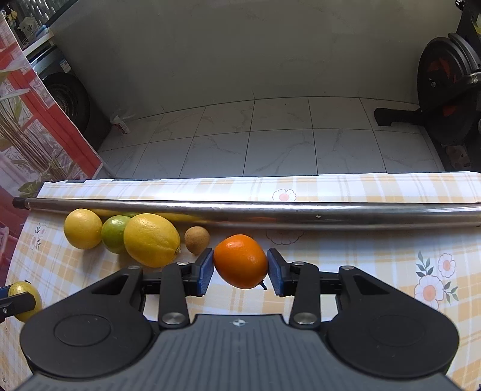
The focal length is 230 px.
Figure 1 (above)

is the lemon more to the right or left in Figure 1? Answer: left
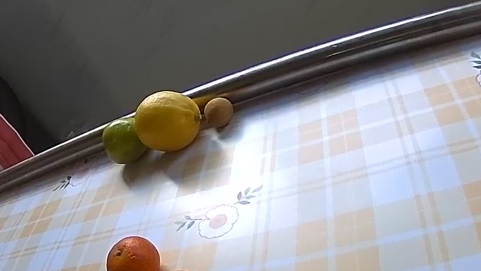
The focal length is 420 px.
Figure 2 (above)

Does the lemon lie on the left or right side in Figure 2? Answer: left
